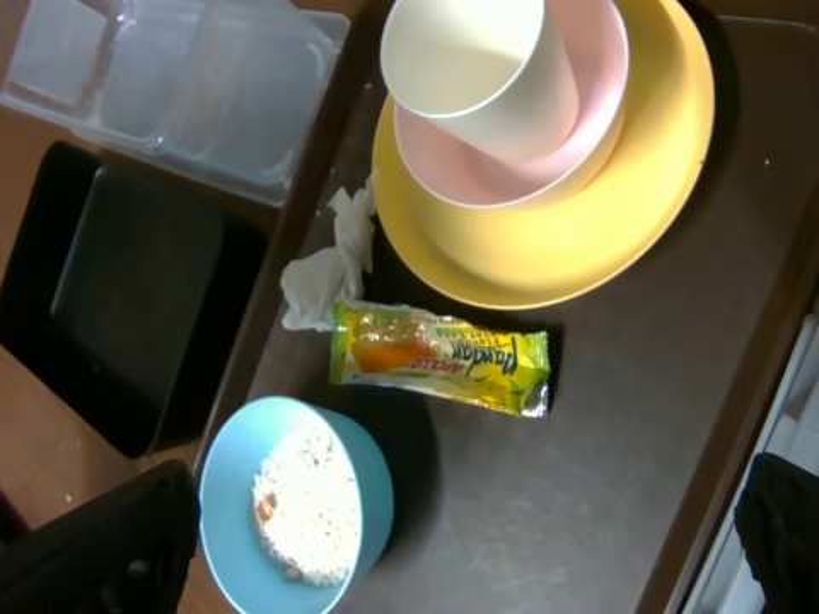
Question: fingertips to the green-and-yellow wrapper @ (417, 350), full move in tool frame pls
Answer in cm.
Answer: left by 2.5, down by 8.1, forward by 20.0

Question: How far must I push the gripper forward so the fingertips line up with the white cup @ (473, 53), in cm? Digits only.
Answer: 18.1

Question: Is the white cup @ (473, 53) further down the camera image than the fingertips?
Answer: No

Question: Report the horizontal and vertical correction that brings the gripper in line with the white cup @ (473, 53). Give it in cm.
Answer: right by 0.5, up by 7.1

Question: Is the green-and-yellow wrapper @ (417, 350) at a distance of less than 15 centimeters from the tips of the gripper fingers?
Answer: No

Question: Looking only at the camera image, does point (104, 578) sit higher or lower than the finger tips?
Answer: Lower

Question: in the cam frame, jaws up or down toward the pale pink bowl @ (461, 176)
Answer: up

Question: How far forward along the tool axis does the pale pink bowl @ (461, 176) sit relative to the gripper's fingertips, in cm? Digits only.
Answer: 21.9

